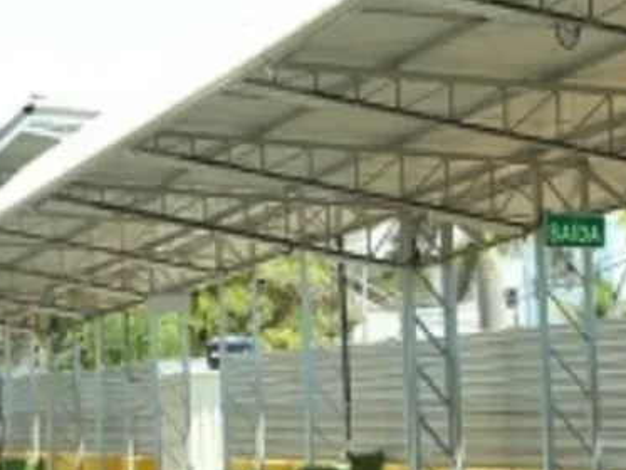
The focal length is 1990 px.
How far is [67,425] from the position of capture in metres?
49.5

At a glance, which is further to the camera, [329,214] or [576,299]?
[576,299]

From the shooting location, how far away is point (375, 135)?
23727mm

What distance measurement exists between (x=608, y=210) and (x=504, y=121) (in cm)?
331

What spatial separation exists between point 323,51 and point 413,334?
9.22 m

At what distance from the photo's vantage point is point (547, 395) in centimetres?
2381

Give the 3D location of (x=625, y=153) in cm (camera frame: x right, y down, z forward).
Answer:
(344, -89, 2213)

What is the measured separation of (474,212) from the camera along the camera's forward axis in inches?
1012

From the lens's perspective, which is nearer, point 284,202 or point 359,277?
point 284,202

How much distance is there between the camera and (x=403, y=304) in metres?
27.1

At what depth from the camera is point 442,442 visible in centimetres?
2813

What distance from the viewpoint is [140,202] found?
95.8 feet

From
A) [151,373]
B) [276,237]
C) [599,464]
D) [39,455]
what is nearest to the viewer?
[599,464]

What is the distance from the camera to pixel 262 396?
35.7 meters

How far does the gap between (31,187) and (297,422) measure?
38.7 ft

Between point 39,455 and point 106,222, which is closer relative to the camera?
point 106,222

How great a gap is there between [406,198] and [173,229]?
811 centimetres

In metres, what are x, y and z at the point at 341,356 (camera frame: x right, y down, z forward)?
(0.46, 1.96, 32.09)

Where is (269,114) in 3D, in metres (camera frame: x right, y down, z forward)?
(-0.48, -1.32, 22.07)

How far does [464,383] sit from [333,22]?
546 inches

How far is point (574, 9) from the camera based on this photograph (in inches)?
683

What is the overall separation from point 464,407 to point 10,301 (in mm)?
19267

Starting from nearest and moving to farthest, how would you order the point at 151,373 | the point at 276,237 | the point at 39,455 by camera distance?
the point at 276,237, the point at 151,373, the point at 39,455
